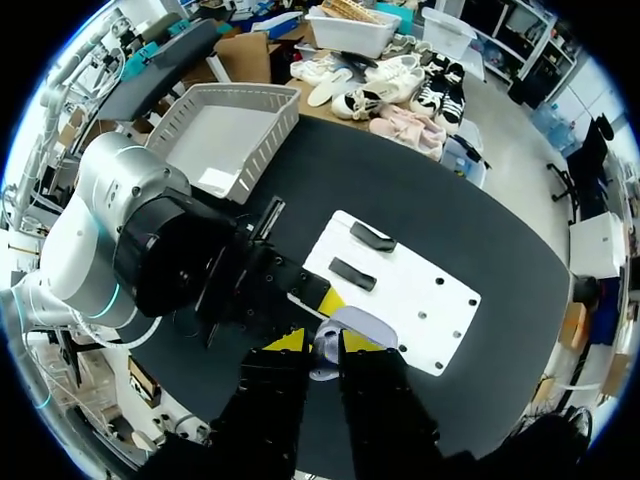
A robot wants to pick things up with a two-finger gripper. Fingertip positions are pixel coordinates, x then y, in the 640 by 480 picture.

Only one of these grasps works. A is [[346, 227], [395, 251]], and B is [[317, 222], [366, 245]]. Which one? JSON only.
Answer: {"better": "A", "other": "finger_hits_object"}

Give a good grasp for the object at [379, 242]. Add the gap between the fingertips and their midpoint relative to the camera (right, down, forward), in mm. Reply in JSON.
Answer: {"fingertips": [[364, 252], [377, 228]], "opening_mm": 42, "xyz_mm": [70, -17, 312]}

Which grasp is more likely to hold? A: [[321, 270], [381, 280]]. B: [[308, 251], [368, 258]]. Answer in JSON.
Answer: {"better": "A", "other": "slips"}

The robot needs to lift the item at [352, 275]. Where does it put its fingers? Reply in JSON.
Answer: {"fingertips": [[344, 287], [358, 262]]}

